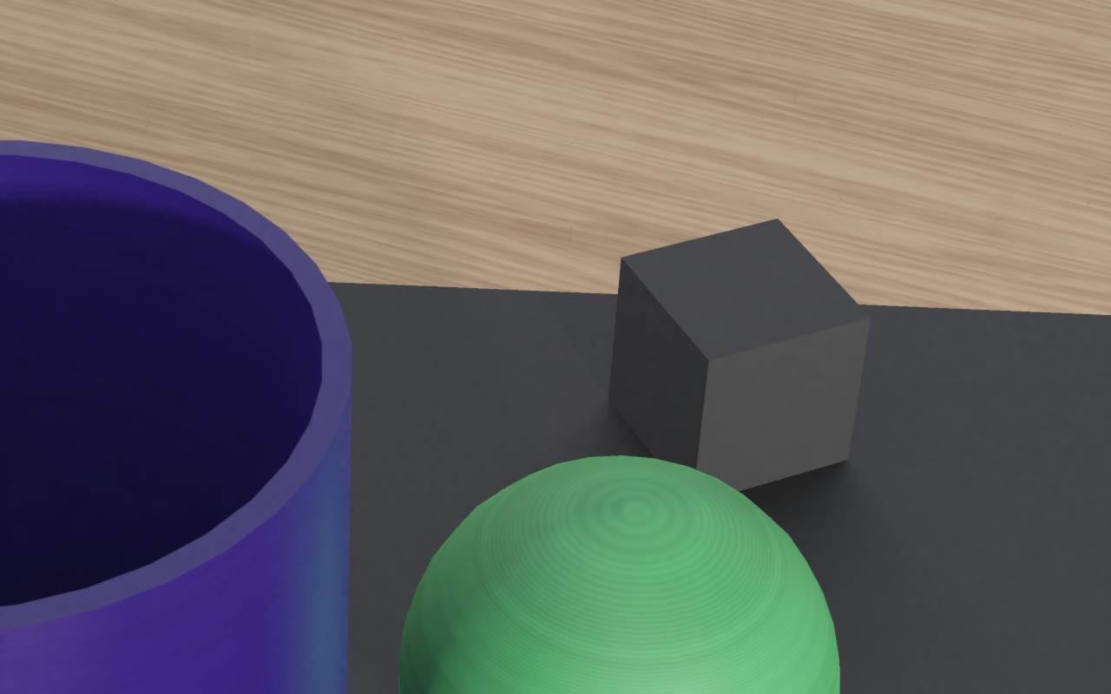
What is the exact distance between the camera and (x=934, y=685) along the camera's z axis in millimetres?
401

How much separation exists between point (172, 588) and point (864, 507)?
195 millimetres

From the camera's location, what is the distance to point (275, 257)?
0.972 feet

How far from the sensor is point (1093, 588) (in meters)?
0.420

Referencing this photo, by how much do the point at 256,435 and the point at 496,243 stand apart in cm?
76.6

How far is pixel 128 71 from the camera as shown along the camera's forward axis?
116.3 cm

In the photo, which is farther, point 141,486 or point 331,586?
point 141,486

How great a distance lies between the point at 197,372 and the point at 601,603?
0.056 metres

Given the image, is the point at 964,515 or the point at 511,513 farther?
the point at 964,515

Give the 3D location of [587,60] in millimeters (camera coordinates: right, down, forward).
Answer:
(14, -123, 1191)

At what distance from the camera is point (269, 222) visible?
0.987 feet

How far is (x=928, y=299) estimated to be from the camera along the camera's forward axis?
106.7cm

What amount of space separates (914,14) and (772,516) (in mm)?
837

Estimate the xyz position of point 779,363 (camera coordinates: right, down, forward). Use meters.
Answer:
(0.034, 0.003, 0.420)

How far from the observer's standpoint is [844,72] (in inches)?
47.05

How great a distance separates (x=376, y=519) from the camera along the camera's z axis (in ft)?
1.387

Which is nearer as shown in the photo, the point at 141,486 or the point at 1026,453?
the point at 141,486

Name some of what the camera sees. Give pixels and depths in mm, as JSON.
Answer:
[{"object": "block", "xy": [738, 356], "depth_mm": 415}]
